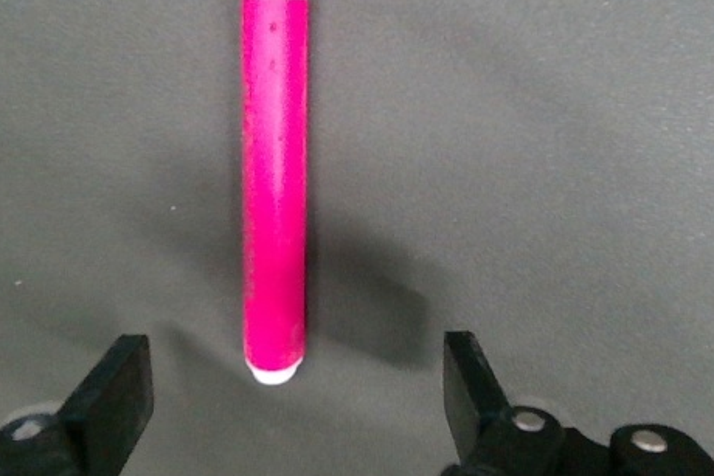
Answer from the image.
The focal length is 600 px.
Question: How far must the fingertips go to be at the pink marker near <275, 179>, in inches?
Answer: 2.3

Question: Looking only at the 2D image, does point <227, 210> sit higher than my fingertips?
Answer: yes

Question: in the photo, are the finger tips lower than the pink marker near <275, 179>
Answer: yes

